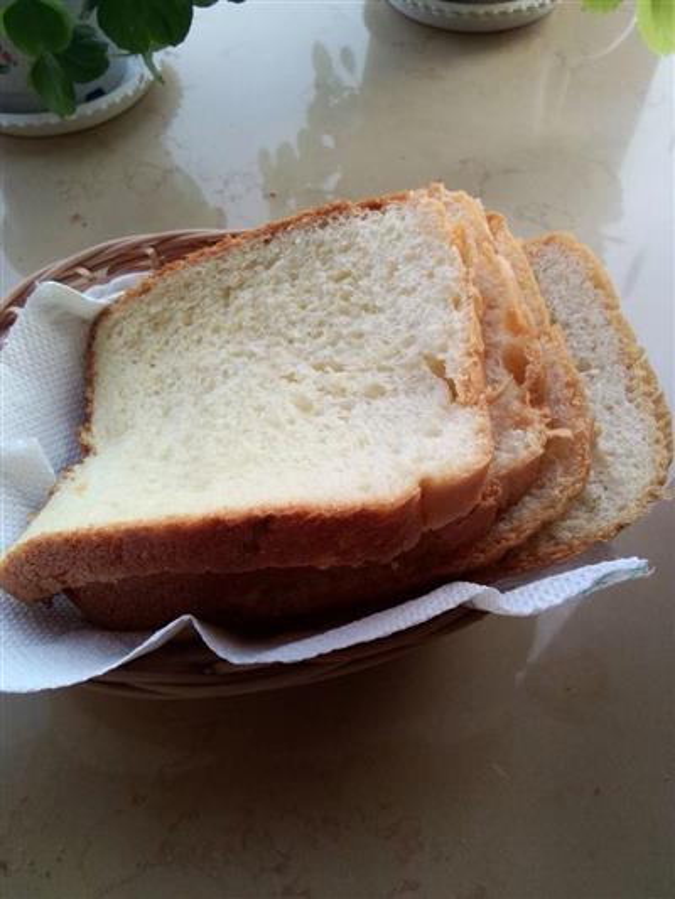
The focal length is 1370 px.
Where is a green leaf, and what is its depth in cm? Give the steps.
Pixel: (53, 85)
Endpoints: (37, 58), (68, 113)
Span in the image = sqrt((68 - 37)**2 + (113 - 58)**2) = 63 px
Physical span ~ 2.8 cm
Depth = focal length * physical span / span in the image = 1370 * 2.8 / 63 = 60.9 cm
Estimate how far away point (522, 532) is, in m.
0.464
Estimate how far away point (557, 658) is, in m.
0.480
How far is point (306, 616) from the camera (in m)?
0.457
